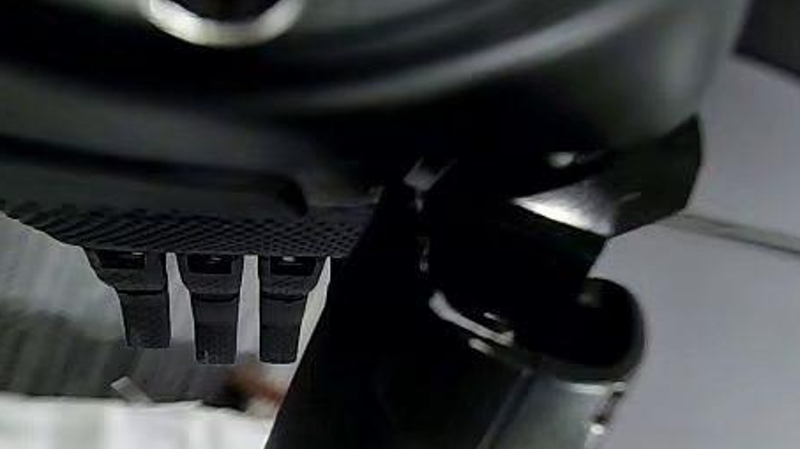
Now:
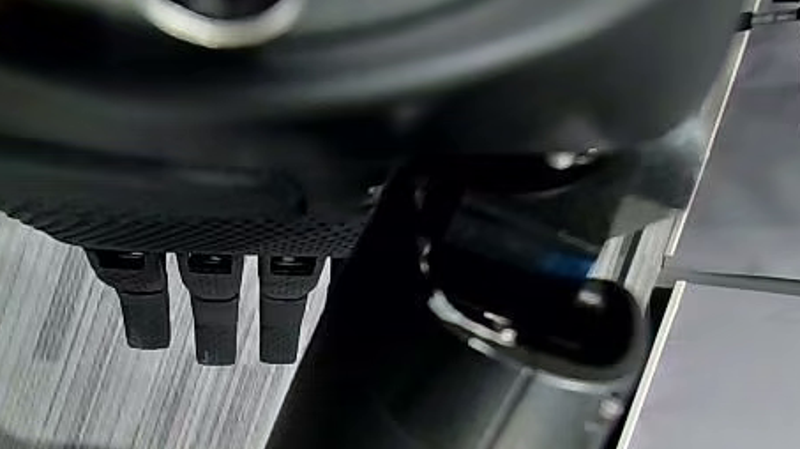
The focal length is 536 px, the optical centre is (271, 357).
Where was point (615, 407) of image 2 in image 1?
on the gripper
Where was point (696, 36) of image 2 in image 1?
on the gripper
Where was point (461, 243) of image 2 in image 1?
on the gripper
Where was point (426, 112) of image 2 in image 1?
on the gripper
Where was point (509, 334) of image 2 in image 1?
on the gripper
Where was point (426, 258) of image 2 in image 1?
on the gripper
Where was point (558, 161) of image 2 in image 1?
on the gripper
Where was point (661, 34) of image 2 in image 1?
on the gripper
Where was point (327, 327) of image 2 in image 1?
on the gripper
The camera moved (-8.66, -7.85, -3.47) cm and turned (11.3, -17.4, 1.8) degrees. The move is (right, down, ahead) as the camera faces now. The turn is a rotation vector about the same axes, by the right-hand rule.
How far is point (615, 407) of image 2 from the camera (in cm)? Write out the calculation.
Match in image 1: it moves with the camera, so can't triangulate
Estimated depth: about 5.5 cm
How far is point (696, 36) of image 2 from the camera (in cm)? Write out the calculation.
Match in image 1: it moves with the camera, so can't triangulate
Estimated depth: about 4.3 cm
